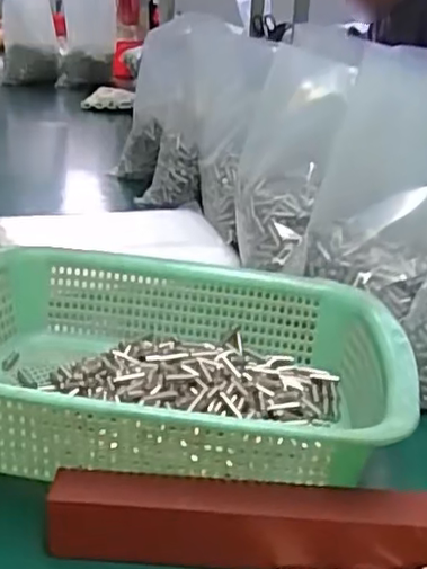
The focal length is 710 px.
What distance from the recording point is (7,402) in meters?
0.362

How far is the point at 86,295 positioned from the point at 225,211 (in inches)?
11.57

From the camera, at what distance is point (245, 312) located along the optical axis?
21.63 inches

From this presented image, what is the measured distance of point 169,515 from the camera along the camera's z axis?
0.350m

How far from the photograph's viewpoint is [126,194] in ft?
3.374

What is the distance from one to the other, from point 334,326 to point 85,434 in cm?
23.4

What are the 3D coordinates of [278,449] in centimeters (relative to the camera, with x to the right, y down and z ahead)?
(3.3, 8.4, 36.1)

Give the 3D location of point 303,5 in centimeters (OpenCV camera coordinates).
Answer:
(22.1, -68.6, 177.4)

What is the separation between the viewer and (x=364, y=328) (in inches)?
19.94

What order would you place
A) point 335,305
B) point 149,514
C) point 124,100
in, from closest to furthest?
point 149,514 < point 335,305 < point 124,100

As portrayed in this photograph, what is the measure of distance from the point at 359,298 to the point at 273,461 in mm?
195

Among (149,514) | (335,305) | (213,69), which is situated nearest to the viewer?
(149,514)

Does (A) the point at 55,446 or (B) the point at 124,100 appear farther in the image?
(B) the point at 124,100

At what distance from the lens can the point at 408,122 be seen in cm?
57.5

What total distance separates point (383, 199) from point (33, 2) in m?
1.484

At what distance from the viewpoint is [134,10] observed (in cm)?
192.8

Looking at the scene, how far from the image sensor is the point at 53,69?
1.783 metres

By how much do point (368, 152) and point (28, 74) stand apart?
139.2 cm

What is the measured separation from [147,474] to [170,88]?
65.6cm

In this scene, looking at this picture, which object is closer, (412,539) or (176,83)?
(412,539)

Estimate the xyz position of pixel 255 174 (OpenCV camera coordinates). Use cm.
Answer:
(4.3, -11.3, 73.7)

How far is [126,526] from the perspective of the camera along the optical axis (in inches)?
13.85

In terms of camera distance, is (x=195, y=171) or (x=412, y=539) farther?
(x=195, y=171)
